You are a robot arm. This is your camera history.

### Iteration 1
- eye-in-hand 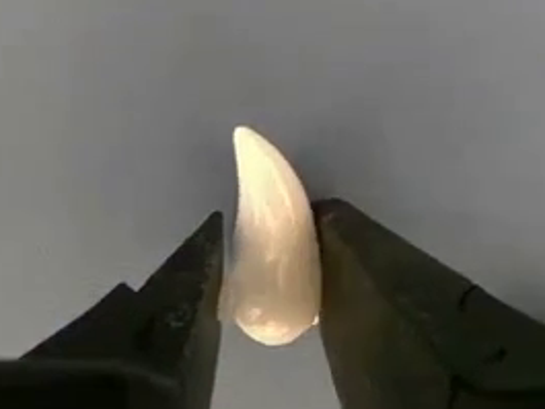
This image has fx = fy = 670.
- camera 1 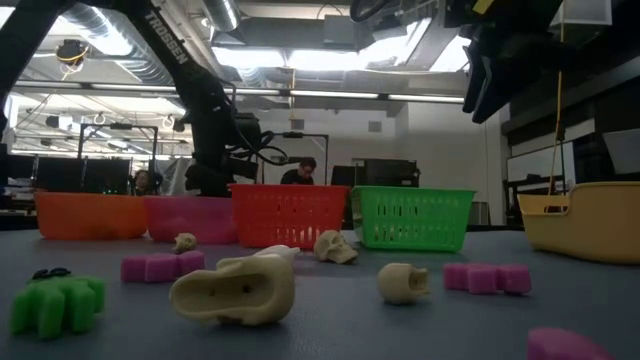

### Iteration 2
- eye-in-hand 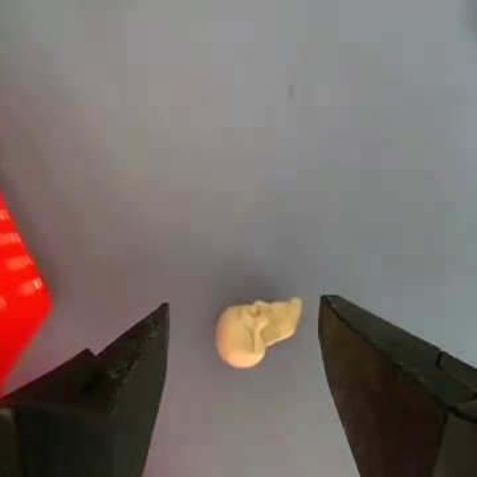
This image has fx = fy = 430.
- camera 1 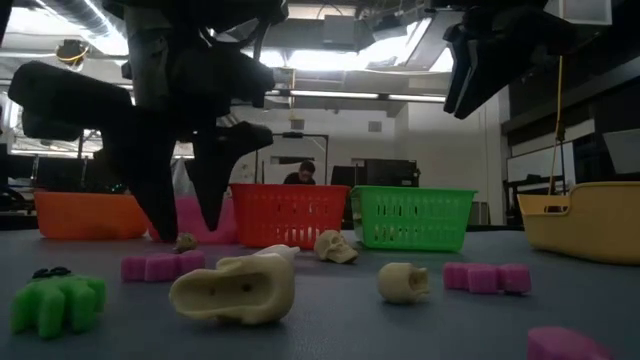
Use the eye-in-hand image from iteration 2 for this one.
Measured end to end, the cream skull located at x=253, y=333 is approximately 0.022 m.
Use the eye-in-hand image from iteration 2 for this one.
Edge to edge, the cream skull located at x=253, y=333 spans 0.014 m.
